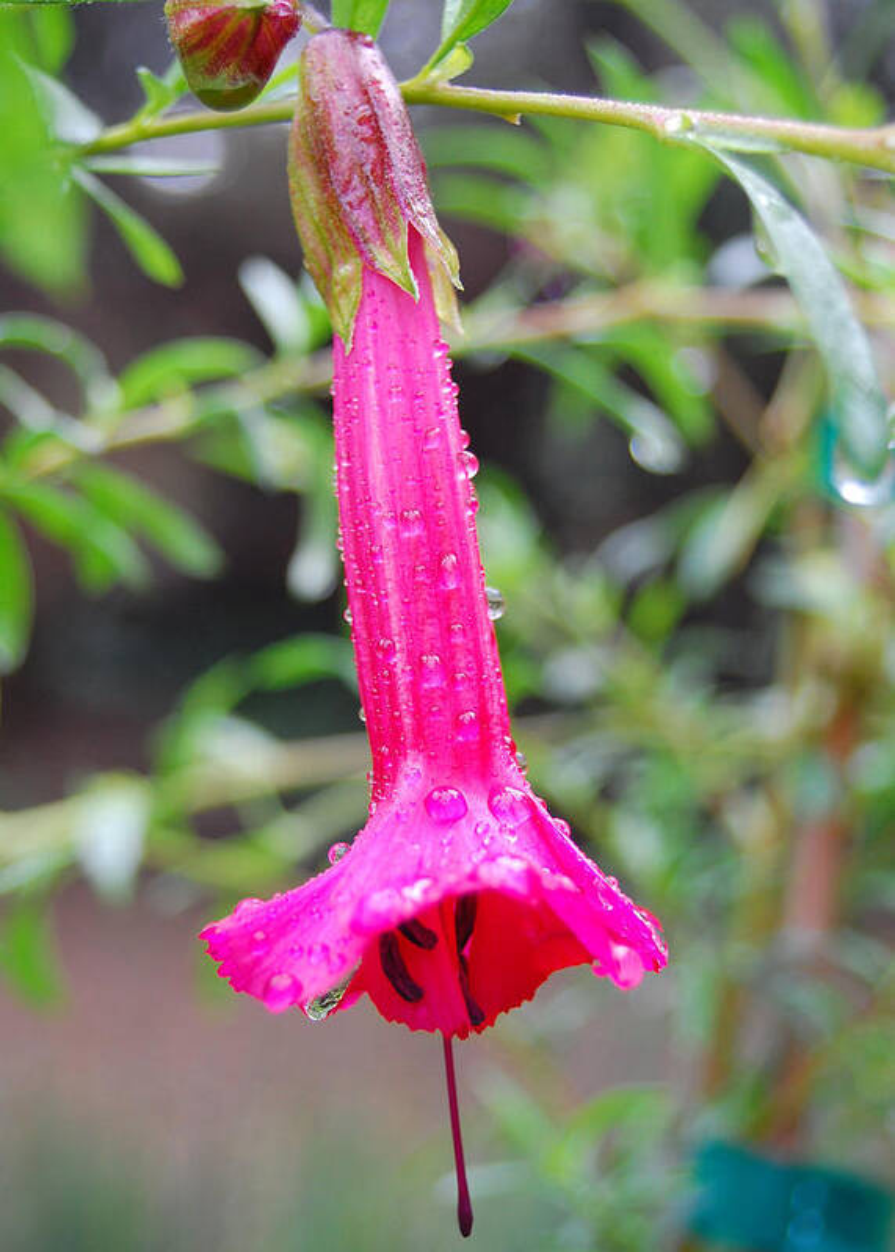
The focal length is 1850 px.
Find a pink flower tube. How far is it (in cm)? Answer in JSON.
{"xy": [428, 727], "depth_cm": 12.1}
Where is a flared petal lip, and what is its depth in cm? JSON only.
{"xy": [413, 884], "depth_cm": 11.2}
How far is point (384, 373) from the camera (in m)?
0.119
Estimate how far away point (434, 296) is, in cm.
12.2
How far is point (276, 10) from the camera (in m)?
0.113
